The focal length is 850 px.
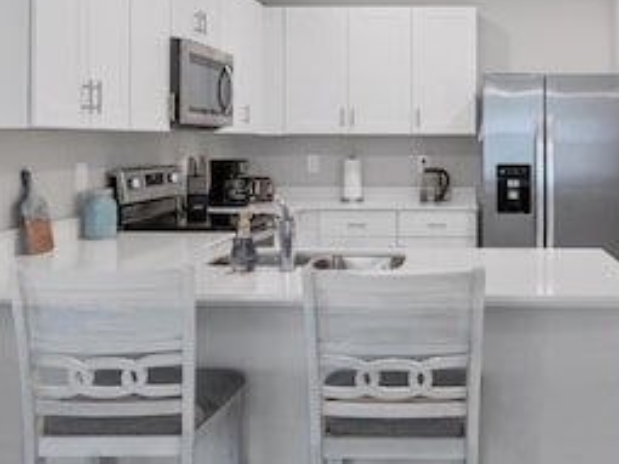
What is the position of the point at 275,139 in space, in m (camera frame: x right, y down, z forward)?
(-0.22, -0.65, 6.03)

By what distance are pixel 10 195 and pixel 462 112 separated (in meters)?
3.03

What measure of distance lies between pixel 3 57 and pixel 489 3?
3775 millimetres

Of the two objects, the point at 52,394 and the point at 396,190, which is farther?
the point at 396,190

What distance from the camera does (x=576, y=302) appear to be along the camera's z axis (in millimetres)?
2327

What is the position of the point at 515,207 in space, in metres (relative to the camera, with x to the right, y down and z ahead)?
(1.27, -0.15, 5.14)

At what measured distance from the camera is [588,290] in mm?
2354

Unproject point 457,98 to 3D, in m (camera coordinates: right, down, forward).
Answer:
(0.96, -0.87, 5.43)

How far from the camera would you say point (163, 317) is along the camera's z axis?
221 cm

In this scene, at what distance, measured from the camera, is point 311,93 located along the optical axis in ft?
18.2

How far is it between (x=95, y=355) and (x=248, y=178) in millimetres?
3293

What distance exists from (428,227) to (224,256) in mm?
1982

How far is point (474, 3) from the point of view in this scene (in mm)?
5699

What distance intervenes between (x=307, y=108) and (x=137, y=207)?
1.68 meters

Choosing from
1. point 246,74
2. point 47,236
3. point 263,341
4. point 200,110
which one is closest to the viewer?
point 263,341

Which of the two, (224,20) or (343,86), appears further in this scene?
(343,86)

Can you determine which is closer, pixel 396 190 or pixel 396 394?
pixel 396 394

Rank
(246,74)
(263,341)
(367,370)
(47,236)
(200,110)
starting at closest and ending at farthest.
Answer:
(367,370) < (263,341) < (47,236) < (200,110) < (246,74)

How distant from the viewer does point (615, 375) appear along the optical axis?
251cm

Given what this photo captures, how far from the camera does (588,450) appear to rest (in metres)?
2.55

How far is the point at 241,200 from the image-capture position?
5.30 metres

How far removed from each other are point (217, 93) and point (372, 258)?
1.52m

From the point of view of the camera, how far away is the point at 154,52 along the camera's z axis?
11.9ft
